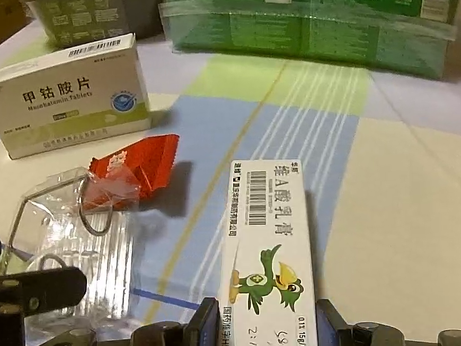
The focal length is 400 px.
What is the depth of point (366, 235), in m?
0.213
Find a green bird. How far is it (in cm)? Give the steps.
Location: (256, 285)
Edge pixels: (232, 274), (274, 280)
Apparent size = √((274 - 232)² + (280 - 274)²) = 42 px
True size ≈ 1.5 cm
Distance = focal length · true size / apparent size = 400 · 1.5 / 42 = 14.3 cm
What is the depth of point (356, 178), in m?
0.242
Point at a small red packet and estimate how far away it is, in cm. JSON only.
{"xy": [144, 163], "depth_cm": 21.4}
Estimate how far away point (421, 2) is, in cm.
27.1
